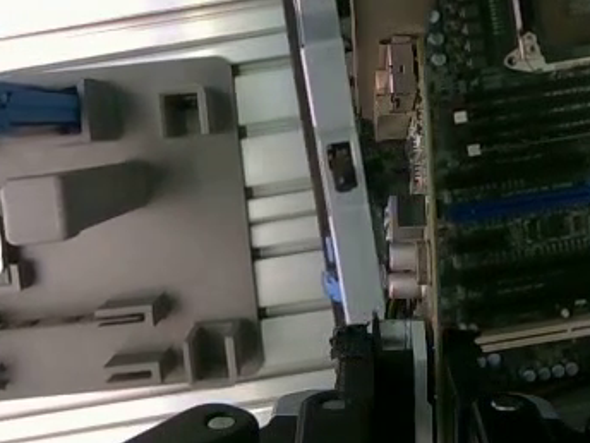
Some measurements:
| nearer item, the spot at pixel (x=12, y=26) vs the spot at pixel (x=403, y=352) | spot at pixel (x=403, y=352) |
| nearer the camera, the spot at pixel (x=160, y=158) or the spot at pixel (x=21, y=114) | spot at pixel (x=21, y=114) |
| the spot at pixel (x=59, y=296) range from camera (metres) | 0.460 |
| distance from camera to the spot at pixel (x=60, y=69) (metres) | 0.445 |
